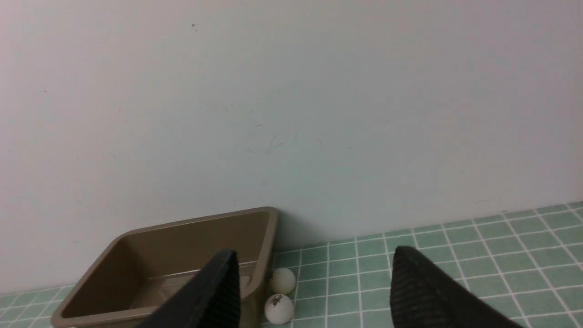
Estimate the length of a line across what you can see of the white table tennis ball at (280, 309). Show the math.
True size ≈ 3.9 cm
Edge pixels: (264, 309), (293, 309)
Apparent size = 293 - 264 = 29 px
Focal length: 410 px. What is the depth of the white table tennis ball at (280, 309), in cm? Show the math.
Depth = focal length * true size / apparent size = 410 * 3.9 / 29 = 55.1 cm
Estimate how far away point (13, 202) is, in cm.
74.7
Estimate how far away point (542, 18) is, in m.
0.54
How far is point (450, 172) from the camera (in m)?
0.65
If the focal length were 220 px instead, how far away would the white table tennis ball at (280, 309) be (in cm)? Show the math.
Depth = focal length * true size / apparent size = 220 * 3.9 / 29 = 29.6 cm
